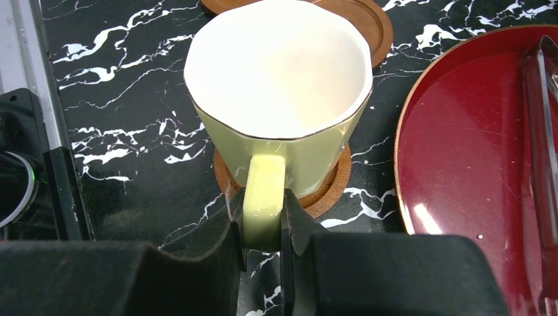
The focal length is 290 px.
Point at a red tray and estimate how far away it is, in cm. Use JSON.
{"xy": [462, 143], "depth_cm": 24.0}
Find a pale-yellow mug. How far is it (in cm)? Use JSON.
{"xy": [278, 69], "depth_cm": 14.6}
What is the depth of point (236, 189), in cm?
21.8
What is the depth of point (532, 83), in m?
0.243
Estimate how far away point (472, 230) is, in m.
0.214
